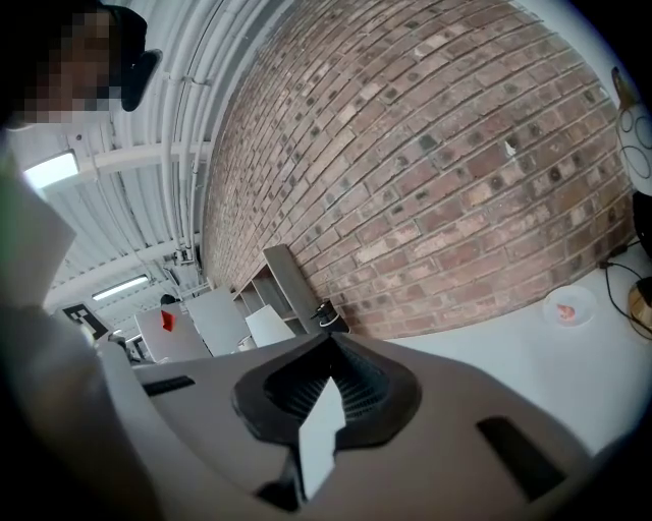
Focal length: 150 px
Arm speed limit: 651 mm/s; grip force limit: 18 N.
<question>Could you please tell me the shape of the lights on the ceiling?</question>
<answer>The ceiling lights are long and rectangular.</answer>
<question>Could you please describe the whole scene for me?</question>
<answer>This is a tilted, wide-angle view of an indoor space with a large brick wall and a white ceiling with exposed pipes. Grey and black equipment fills the lower part of the view, and a white surface with a few items and cables is on the right. Part of a person with a blurred face is at the upper left.</answer>
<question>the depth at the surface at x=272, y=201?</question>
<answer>716 millimetres</answer>
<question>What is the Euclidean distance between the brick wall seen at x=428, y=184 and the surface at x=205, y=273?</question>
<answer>4032 millimetres</answer>
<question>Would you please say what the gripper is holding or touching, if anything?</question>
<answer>I can't see the gripper clearly holding any object.</answer>
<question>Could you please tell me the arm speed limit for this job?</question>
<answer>651 mm/s</answer>
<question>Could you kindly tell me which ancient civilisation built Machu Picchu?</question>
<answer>Machu Picchu was built by the Inca civilisation in the fifteenth century.</answer>
